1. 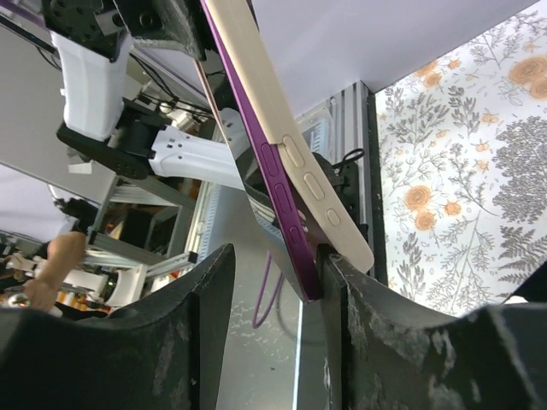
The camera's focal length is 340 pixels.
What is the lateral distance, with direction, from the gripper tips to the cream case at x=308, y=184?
Right by 1.2 centimeters
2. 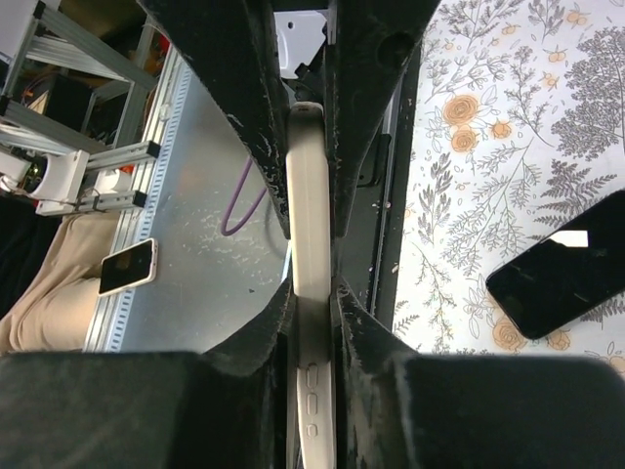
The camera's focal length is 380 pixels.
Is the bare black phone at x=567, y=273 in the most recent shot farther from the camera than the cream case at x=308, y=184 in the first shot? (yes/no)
Yes
